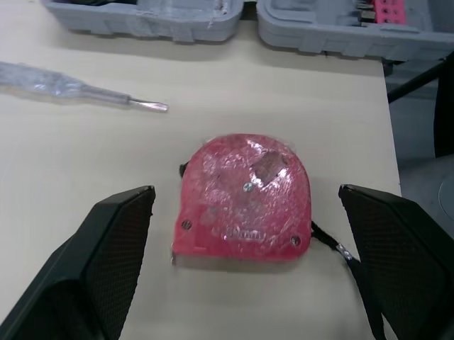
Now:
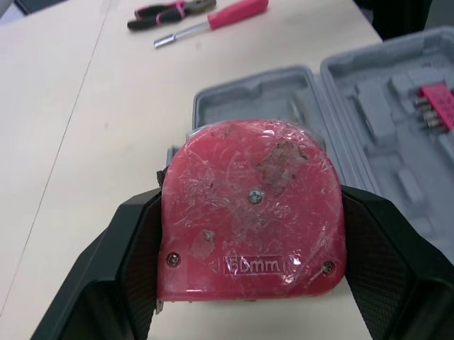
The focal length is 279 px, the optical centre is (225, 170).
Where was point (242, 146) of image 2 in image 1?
moved
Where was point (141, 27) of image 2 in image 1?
out of view
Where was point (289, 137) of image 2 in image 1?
moved
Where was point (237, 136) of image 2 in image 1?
moved
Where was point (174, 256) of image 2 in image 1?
moved
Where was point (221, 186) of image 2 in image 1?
moved
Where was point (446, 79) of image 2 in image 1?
out of view
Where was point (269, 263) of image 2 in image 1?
moved
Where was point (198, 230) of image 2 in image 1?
moved
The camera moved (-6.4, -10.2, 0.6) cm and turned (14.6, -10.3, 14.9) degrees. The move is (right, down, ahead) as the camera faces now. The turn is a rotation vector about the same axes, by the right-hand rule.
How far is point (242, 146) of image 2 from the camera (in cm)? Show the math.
In image 1: it moved, so can't triangulate
Depth by eye ≈ 8.8 cm
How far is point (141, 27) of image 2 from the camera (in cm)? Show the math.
In image 1: out of view, so can't triangulate
Depth by eye ≈ 46.8 cm
